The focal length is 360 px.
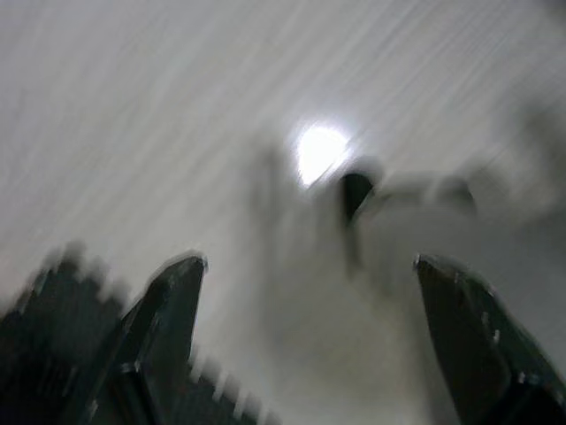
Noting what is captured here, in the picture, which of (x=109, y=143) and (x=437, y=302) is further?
(x=109, y=143)

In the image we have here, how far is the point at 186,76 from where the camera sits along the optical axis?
57.6cm

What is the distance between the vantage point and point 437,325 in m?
0.097

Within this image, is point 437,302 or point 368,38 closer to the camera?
point 437,302

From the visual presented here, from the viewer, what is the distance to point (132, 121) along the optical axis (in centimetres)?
58.0

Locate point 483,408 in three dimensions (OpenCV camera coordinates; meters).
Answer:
(0.041, 0.041, 0.074)

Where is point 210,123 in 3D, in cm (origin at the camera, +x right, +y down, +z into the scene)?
(-12.1, -14.2, 58.2)

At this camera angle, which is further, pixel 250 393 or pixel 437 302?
pixel 250 393

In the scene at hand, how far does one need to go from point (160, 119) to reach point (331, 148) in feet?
0.919

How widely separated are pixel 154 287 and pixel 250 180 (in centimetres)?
51.0

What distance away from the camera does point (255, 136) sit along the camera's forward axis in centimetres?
58.5

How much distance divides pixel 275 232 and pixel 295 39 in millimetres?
311

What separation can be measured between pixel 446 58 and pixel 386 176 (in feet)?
0.683

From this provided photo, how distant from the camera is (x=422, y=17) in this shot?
565 millimetres

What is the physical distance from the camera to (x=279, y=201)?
1.944 feet

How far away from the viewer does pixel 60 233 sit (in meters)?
0.594

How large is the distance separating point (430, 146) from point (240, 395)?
548mm

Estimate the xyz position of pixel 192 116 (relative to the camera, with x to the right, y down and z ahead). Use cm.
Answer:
(-15.1, -15.3, 58.1)

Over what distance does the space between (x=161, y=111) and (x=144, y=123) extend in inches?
1.34

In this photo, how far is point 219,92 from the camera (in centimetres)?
57.8

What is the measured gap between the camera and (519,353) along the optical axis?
70 millimetres
